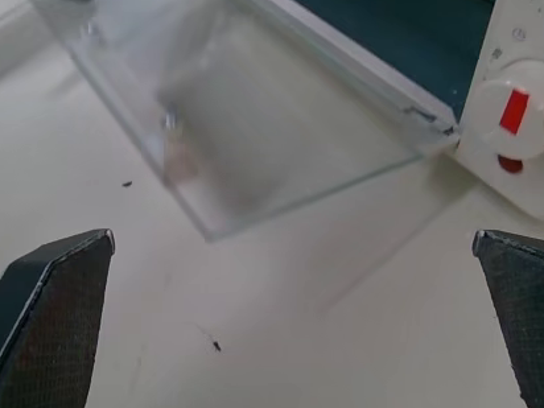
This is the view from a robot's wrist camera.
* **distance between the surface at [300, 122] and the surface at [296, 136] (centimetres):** 1.2
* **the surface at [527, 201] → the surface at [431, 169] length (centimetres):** 5.6
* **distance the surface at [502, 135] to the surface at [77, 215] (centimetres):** 22.6
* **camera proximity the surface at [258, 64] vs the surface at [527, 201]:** surface at [527, 201]
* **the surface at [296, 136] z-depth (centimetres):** 32.4
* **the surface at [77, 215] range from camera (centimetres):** 29.8
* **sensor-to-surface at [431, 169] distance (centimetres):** 29.6
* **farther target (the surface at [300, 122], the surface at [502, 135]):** surface at [300, 122]
